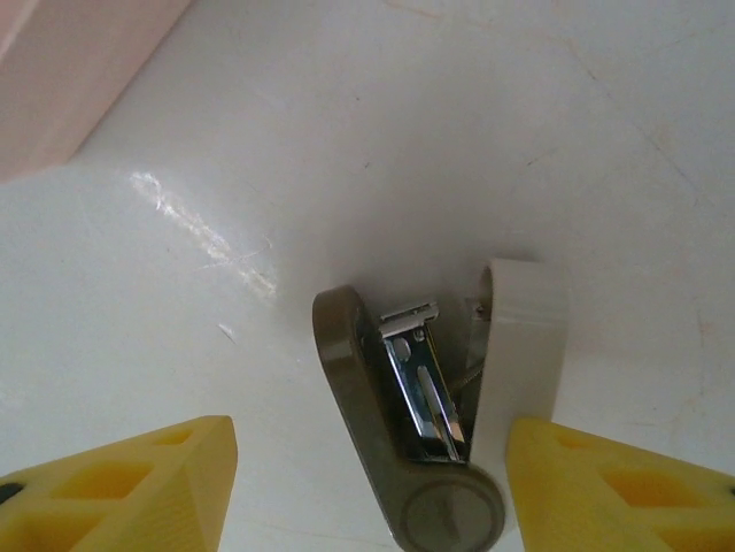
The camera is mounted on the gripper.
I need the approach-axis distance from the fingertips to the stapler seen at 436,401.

0.5 cm

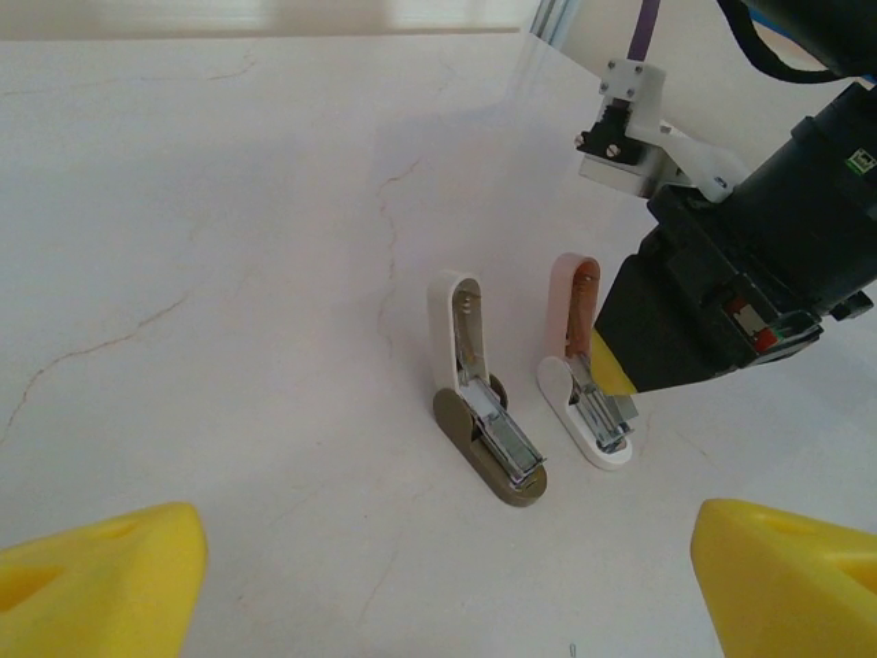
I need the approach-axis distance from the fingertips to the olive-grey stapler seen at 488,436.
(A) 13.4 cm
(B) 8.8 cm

(A) 13.4 cm

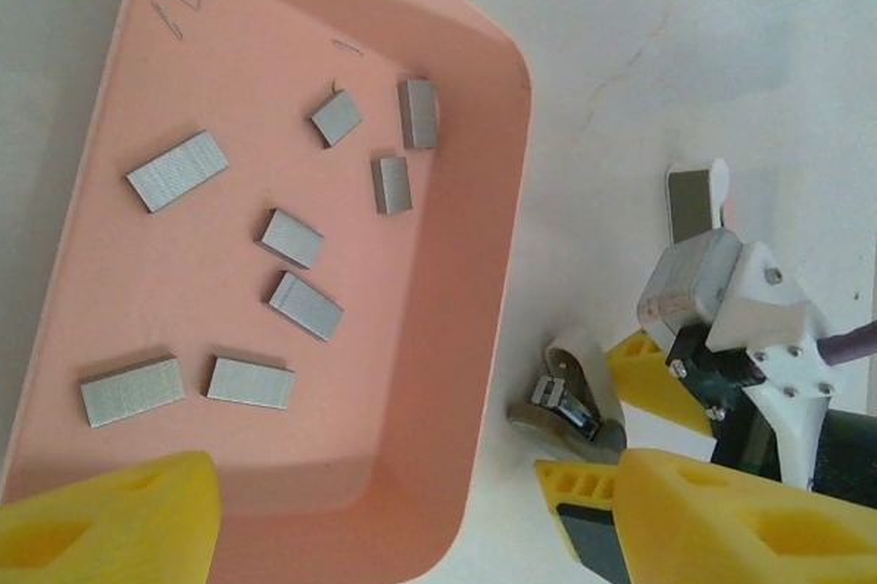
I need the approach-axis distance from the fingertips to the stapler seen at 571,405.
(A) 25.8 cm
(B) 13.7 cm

(B) 13.7 cm

